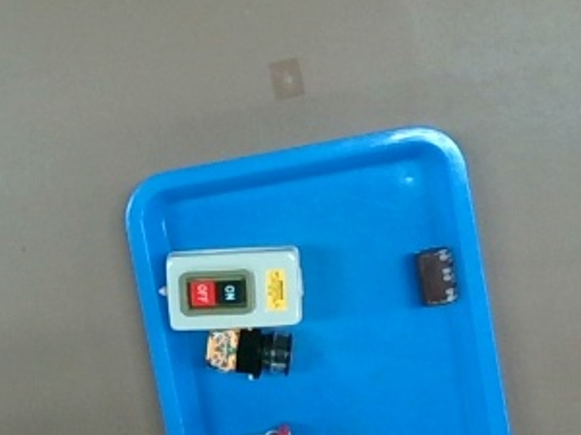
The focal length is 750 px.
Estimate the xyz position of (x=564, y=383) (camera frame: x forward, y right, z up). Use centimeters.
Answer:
(61.0, 22.2, -13.6)

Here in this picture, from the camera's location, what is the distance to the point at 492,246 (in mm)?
606

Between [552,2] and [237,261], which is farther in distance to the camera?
[552,2]

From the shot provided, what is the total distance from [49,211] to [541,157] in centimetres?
39.7

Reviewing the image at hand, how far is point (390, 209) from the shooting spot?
0.603m

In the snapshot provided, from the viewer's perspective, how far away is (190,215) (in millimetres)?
604

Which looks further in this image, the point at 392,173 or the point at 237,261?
the point at 392,173

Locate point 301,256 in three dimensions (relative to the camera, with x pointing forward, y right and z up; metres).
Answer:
(0.605, 0.008, -0.032)

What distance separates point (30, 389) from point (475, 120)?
1.389 feet

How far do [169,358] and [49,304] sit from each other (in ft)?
0.374

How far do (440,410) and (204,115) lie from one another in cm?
30.7

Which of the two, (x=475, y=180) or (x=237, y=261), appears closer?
(x=237, y=261)

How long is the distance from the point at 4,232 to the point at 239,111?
0.216m

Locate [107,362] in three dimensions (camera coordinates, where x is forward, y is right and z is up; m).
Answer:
(0.609, -0.151, -0.120)

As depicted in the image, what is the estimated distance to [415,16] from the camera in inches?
23.55

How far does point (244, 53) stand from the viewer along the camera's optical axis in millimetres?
599

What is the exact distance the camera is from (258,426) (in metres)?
0.611

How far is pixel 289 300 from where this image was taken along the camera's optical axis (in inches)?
21.89

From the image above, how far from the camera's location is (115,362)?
60.9 cm

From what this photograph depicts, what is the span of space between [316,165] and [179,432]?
236mm

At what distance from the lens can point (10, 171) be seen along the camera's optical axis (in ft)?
1.978
